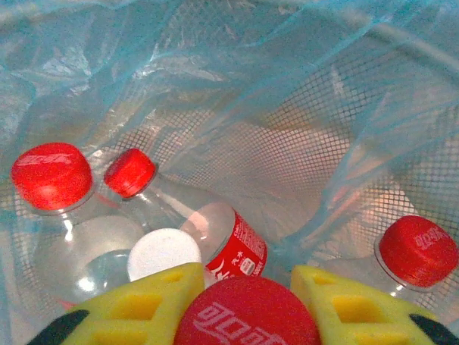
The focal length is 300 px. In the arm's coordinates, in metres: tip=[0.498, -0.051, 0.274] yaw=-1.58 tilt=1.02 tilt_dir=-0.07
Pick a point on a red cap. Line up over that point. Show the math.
Red cap: at (246, 325)
Going straight down, the gripper lands at: (246, 281)
Gap right in the image ~ -0.003 m
Gap up in the image ~ -0.015 m
Image right, in the arm's axes = (cos(yaw), sin(yaw)) = (cos(-1.58), sin(-1.58)) = (-0.009, -1.000)
Image up, in the arm's axes = (-sin(yaw), cos(yaw)) = (1.000, -0.009)
Move = gap right * image right + gap up * image up = -0.003 * (-0.009, -1.000) + (-0.015) * (1.000, -0.009) = (-0.015, 0.003) m
Target = tip + move = (0.498, -0.051) + (-0.015, 0.003) = (0.483, -0.048) m
Distance to move = sqrt((-0.015)**2 + 0.003**2) = 0.015 m
Lined up before the move (within 0.02 m)? 0.015 < 0.02, so yes
